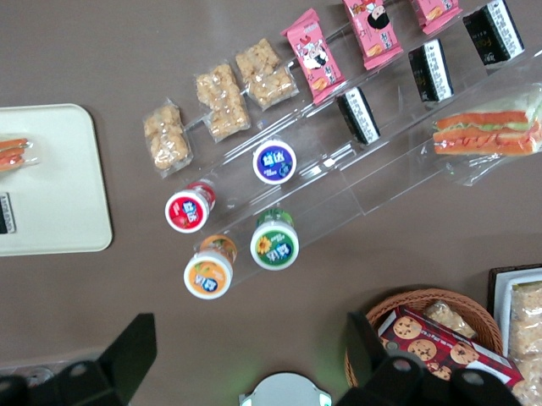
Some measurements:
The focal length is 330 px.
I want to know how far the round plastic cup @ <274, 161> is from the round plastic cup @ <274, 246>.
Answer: 4.3 inches
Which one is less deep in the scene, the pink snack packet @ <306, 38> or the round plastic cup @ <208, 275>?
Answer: The round plastic cup
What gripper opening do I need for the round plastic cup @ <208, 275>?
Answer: 2.2 inches
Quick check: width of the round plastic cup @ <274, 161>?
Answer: 2.1 inches
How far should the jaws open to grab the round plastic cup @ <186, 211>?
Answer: 2.1 inches
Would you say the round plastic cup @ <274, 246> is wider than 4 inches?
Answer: No
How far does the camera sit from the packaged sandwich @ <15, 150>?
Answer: 21.8 inches
